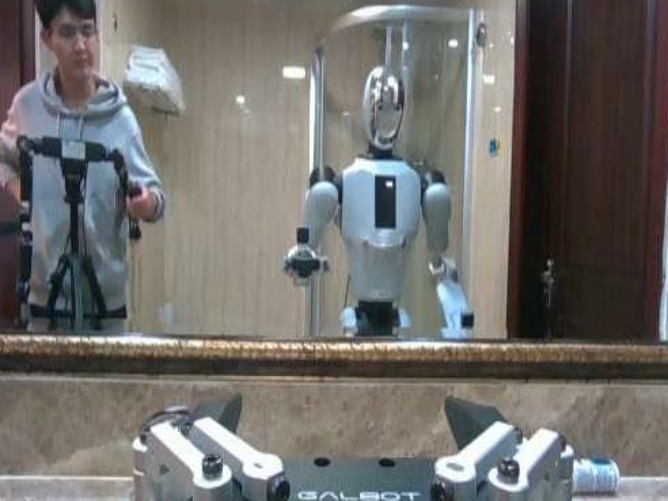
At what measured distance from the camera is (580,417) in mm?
436

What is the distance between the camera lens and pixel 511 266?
101.2 centimetres

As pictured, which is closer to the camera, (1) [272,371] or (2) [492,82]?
(1) [272,371]

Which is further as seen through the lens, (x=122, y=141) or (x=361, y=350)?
(x=122, y=141)

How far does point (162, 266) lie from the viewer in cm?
133.1

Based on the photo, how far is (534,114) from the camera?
0.99m

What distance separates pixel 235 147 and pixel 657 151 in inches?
44.52

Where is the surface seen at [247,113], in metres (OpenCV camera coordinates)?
(-0.281, -0.343, 1.470)

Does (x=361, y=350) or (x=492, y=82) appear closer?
(x=361, y=350)

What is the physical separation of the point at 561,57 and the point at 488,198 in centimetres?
30.1

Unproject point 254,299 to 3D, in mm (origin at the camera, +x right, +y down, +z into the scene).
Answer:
(-247, 117, 1397)

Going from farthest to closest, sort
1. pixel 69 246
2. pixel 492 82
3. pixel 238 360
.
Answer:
pixel 492 82 > pixel 69 246 > pixel 238 360

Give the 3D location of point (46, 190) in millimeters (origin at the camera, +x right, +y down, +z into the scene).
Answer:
(-508, -80, 770)

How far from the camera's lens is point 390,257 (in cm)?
80.9

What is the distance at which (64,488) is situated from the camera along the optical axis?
1.228ft

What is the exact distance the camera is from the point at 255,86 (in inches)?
58.41

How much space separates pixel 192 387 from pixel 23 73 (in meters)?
2.05

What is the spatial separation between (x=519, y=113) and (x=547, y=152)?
3.65 inches

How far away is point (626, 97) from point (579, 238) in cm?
21.8

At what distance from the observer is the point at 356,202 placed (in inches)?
32.48

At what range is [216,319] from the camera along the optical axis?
4.458 ft

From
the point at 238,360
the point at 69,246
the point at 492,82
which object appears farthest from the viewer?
the point at 492,82

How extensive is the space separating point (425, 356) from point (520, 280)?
0.66 m
